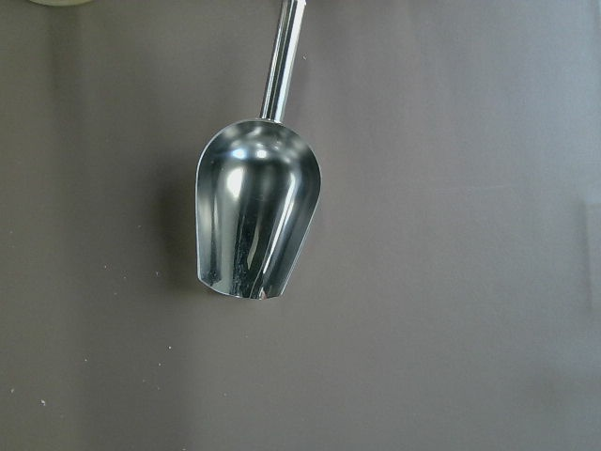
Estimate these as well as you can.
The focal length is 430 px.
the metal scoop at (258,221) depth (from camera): 0.348 meters
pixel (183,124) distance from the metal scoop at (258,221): 0.108 meters
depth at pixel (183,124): 0.370 meters
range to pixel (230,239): 0.348 meters
